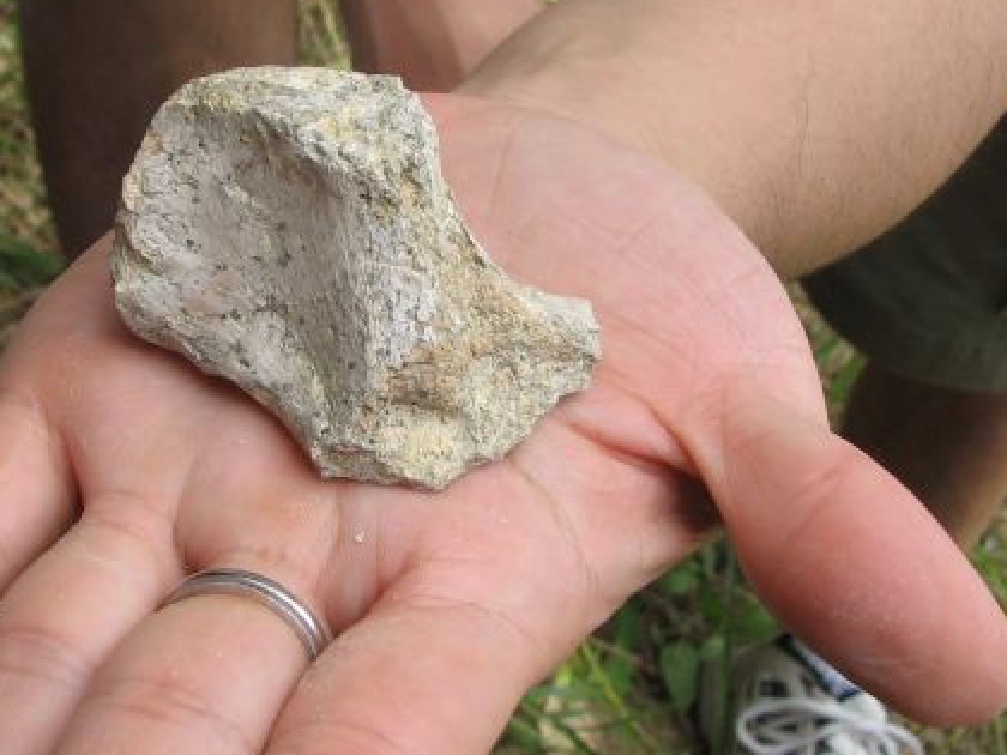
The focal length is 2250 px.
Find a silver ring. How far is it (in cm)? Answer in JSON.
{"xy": [262, 595], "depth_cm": 30.5}
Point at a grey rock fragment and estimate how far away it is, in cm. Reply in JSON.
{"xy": [339, 274], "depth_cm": 32.6}
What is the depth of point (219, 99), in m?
0.328
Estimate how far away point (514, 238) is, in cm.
35.1
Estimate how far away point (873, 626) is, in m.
0.293
